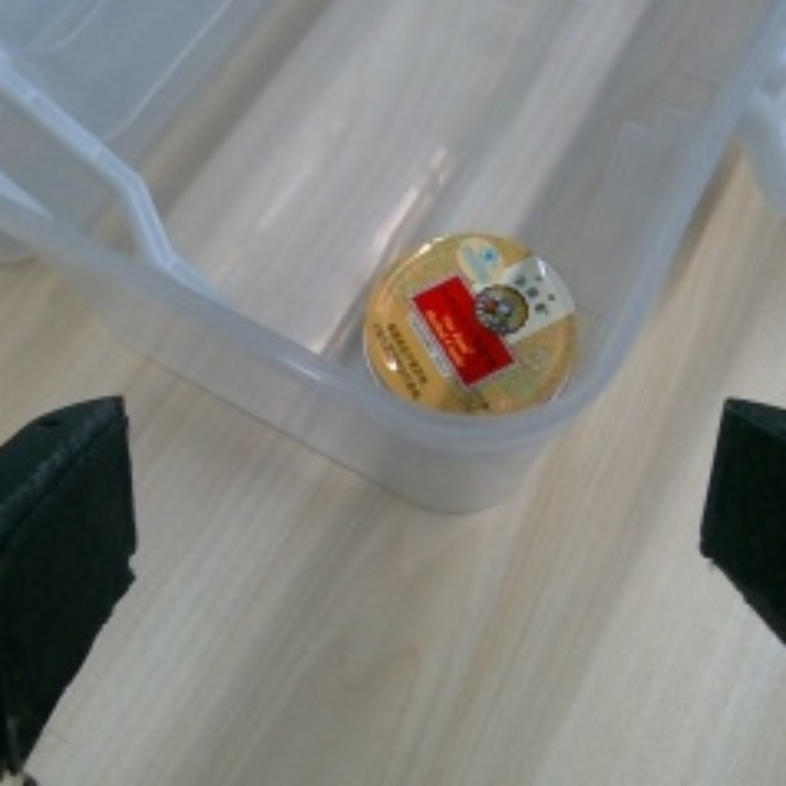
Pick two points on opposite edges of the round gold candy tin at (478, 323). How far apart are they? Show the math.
Real size ≈ 6.8 cm
Endpoints: (368, 323), (576, 323)
Apparent size = 576 − 368 = 208 px
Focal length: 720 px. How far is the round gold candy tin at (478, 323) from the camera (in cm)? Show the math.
Depth = focal length × real size ÷ apparent size = 720 × 6.8 ÷ 208 = 23.5 cm
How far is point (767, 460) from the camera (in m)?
0.09
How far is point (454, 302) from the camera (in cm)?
23.9
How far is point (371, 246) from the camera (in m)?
0.28
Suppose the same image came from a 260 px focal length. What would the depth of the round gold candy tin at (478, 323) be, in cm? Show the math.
Depth = focal length × real size ÷ apparent size = 260 × 6.8 ÷ 208 = 8.5 cm
